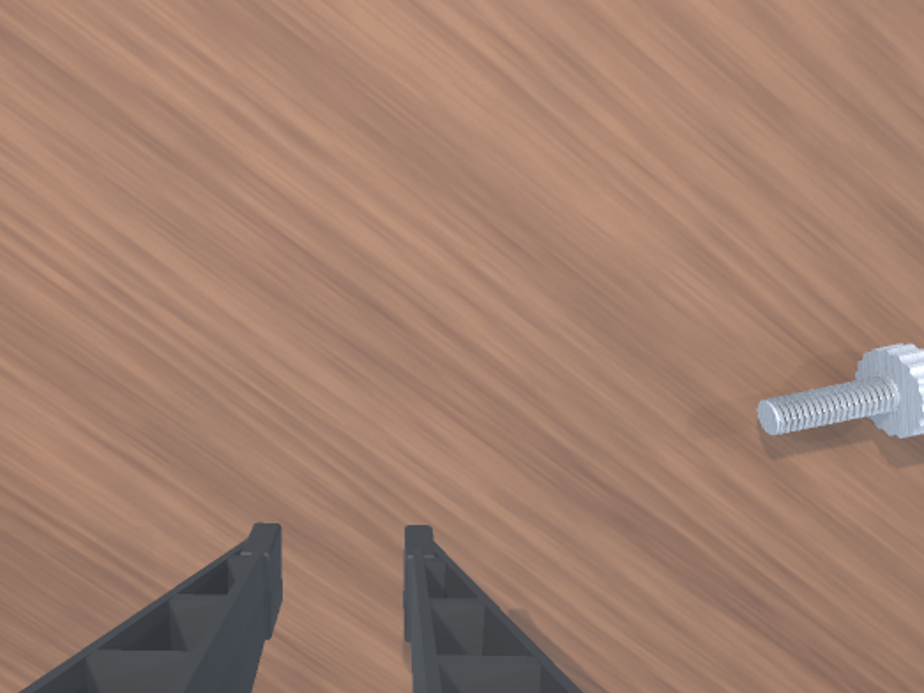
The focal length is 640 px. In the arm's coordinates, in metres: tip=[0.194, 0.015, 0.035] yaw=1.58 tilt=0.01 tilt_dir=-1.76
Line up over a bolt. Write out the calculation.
Bolt: pixel (884, 389)
Spot straight below the gripper: (360, 455)
Gap right in the image ≈ 0.163 m
Gap up in the image ≈ 0.030 m
Image right, in the arm's axes = (cos(yaw), sin(yaw)) = (cos(1.58), sin(1.58)) = (-0.009, 1.000)
Image up, in the arm's axes = (-sin(yaw), cos(yaw)) = (-1.000, -0.009)
Move = gap right × image right + gap up × image up = 0.163 × (-0.009, 1.000) + 0.030 × (-1.000, -0.009) = (-0.031, 0.163) m
Target = tip + move = (0.194, 0.015) + (-0.031, 0.163) = (0.163, 0.178) m
Distance to move = √((-0.031)² + 0.163²) = 0.166 m
Lined up before the move (within 0.02 m)? 0.166 ≥ 0.02, so no
